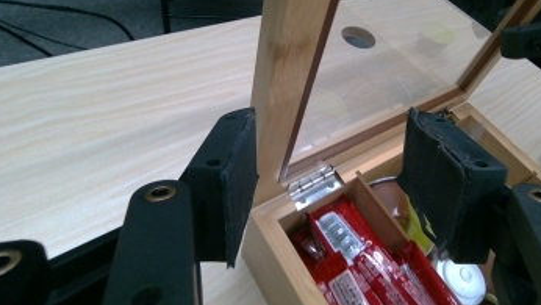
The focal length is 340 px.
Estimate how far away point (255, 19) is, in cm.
45.3
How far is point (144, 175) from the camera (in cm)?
28.1
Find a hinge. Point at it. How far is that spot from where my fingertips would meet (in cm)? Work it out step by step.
Where the fingertips would meet: pixel (332, 141), depth ≈ 11.4 cm
Hinge: pixel (307, 190), depth ≈ 22.2 cm
Ahead = object depth - fingertip depth = 22.2 - 11.4 = 10.8 cm
Right of the fingertips ≈ -0.7 cm
Down from the fingertips ≈ 3.9 cm
Straight-line distance = √(ahead² + right² + down²) = √(10.8² + (-0.7)² + 3.9²) = 11.5 cm
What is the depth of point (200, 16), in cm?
136.9
